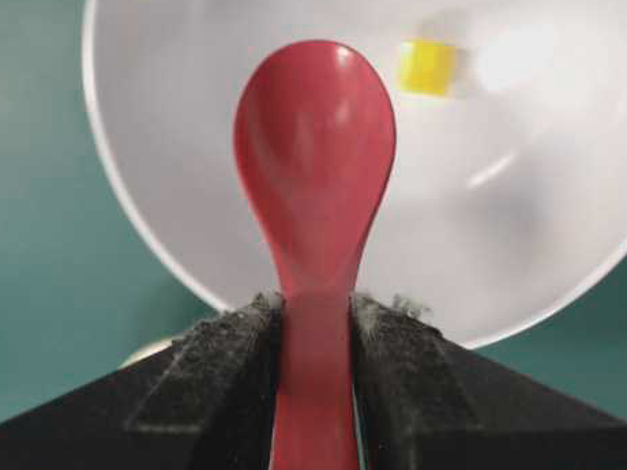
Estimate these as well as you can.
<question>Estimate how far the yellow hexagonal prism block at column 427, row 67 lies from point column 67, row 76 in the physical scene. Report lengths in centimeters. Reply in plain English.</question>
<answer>Around 12.9 centimeters, point to point.</answer>
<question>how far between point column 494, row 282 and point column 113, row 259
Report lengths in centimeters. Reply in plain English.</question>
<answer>Looks like 14.7 centimeters.</answer>
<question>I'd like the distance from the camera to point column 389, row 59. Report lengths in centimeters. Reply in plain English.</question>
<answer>25.2 centimeters or so.</answer>
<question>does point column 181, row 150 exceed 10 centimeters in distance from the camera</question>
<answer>yep</answer>
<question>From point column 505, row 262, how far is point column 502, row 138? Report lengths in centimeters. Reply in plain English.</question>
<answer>Somewhere around 4.0 centimeters.</answer>
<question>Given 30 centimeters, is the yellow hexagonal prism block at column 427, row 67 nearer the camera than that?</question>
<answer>yep</answer>
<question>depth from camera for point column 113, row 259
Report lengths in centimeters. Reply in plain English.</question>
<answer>30.9 centimeters from the camera.</answer>
